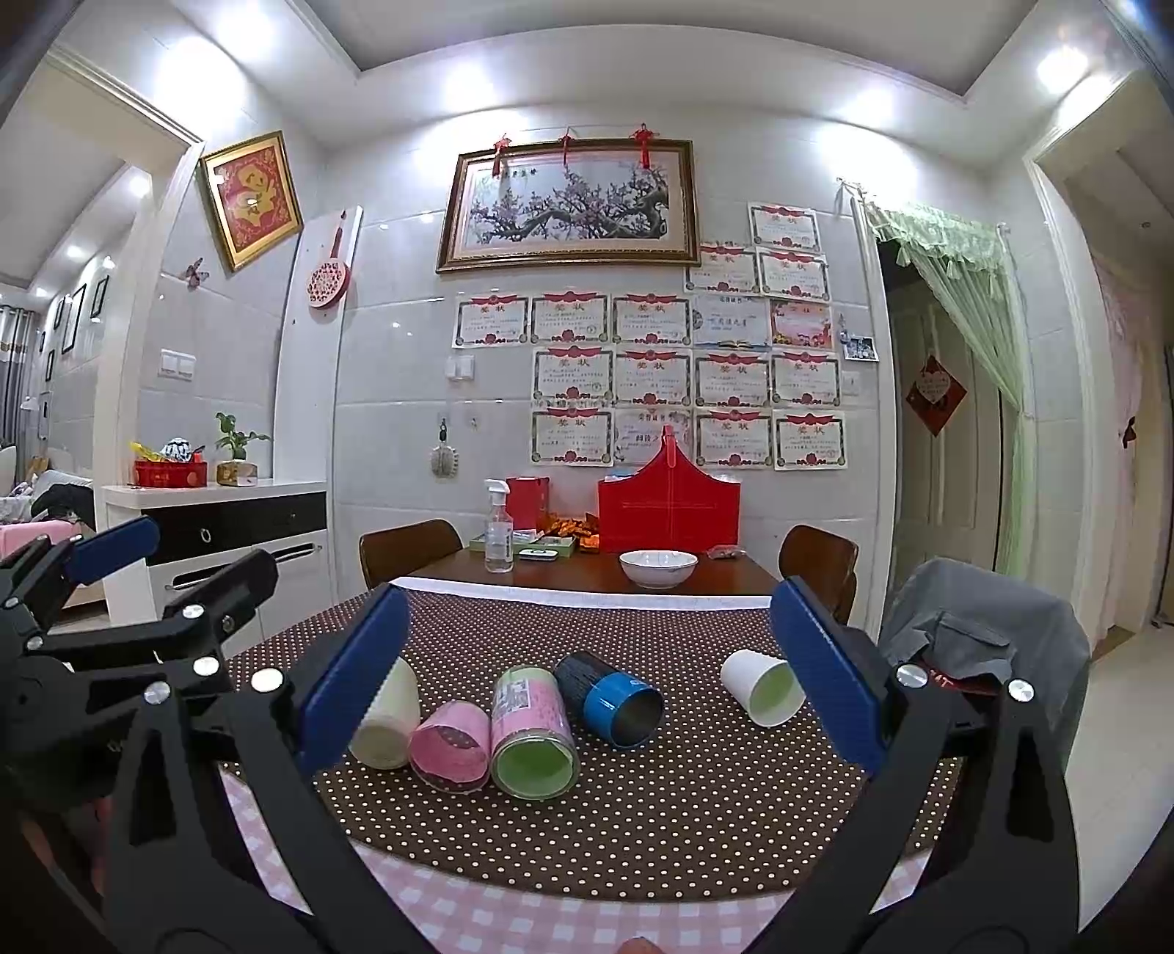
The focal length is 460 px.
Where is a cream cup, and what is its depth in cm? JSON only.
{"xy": [386, 723], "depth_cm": 28.9}
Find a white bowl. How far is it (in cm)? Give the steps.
Location: (659, 569)
Edges: (623, 570), (693, 570)
Span in the image = 693 - 623 = 70 px
Real span ≈ 14.8 cm
Distance = focal length · real span / span in the image = 460 · 14.8 / 70 = 97.3 cm
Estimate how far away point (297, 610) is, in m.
1.356
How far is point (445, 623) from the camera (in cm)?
66.7
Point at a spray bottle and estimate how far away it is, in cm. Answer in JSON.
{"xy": [497, 529], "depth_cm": 105.2}
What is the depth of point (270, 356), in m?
1.610
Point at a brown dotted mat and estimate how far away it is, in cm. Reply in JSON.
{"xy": [698, 823], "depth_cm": 24.9}
